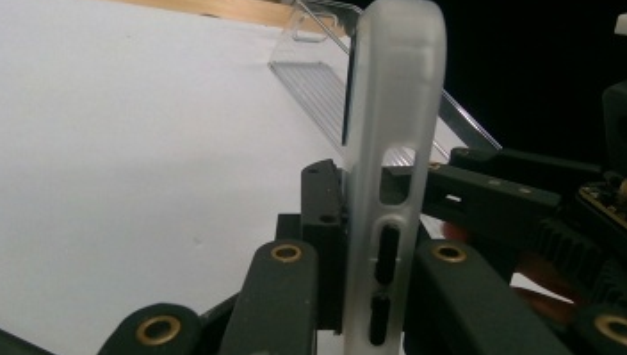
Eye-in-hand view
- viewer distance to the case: 72 millimetres
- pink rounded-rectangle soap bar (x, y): Pink rounded-rectangle soap bar not found
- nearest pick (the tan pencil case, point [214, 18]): Tan pencil case not found
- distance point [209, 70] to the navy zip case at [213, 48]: No navy zip case in view
